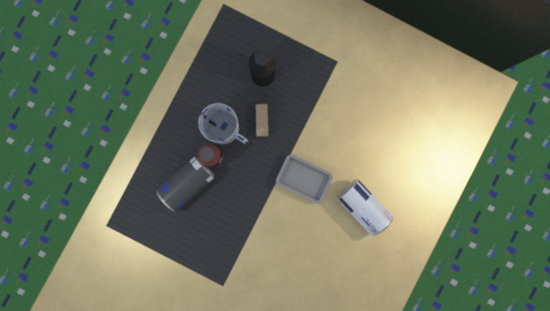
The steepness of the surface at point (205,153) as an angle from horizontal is 0 deg.
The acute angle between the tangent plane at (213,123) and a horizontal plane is 0 deg.
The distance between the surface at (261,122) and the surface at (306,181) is 173 millimetres.
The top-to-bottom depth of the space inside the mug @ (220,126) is 106 millimetres.
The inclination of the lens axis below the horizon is 87 deg.
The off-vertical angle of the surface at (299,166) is 89 deg.
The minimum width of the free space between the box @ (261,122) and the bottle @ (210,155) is 89 millimetres.
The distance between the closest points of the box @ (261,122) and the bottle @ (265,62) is 45 millimetres.
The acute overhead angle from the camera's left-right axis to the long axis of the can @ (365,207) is 47 deg.
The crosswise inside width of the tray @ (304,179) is 66 millimetres.
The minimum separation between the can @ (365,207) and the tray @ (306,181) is 26 millimetres.
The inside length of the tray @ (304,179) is 103 millimetres.
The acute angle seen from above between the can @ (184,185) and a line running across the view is 42 deg.
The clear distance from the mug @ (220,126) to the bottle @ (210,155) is 7 millimetres.
